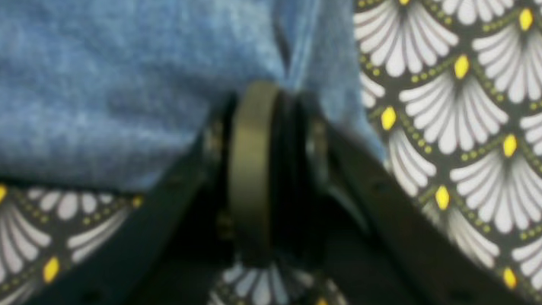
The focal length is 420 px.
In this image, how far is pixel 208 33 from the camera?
110 mm

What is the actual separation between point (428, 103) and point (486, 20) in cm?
3.2

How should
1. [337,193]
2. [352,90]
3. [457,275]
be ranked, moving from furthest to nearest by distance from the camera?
[352,90], [337,193], [457,275]

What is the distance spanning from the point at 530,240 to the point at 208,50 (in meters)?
0.106

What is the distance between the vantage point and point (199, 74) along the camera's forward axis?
0.111 metres

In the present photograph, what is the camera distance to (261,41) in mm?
110

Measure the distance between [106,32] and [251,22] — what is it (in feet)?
0.126

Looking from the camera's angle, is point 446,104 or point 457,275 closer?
point 457,275

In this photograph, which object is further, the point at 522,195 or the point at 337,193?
the point at 522,195

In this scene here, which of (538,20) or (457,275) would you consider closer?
(457,275)

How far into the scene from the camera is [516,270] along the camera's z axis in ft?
0.385

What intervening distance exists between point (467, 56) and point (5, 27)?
0.128 meters

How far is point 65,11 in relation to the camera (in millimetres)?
112

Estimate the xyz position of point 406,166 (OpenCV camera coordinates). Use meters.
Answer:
(0.039, 0.004, 0.118)

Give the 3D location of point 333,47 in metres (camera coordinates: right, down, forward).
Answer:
(0.017, -0.028, 0.112)

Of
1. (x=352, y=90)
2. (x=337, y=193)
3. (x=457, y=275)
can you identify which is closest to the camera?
(x=457, y=275)

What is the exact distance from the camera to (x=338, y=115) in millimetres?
113

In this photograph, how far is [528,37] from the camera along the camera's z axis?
0.408ft

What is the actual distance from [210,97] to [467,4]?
8.2 centimetres

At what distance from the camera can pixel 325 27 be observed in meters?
0.112

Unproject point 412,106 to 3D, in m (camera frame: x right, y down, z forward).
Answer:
(0.041, -0.013, 0.119)

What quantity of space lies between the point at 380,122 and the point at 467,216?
36 millimetres

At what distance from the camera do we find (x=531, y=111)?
122mm
